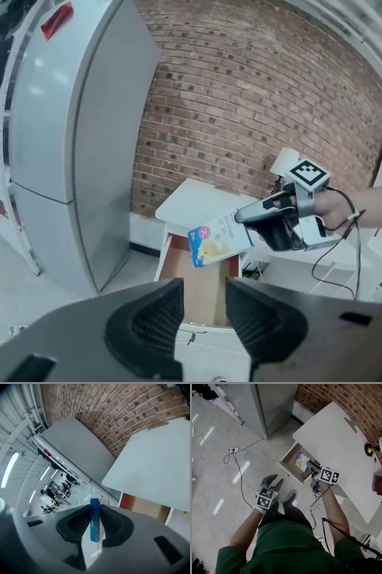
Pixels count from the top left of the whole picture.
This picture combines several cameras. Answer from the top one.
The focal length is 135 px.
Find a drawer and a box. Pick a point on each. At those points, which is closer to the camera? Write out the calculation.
Drawer: at (203, 289), depth ~ 48.7 cm
Box: at (217, 240), depth ~ 26.6 cm
Depths: 26.6 < 48.7
Closer to the camera: box
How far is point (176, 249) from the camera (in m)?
0.571
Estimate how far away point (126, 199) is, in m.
0.863
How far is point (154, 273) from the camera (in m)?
1.007
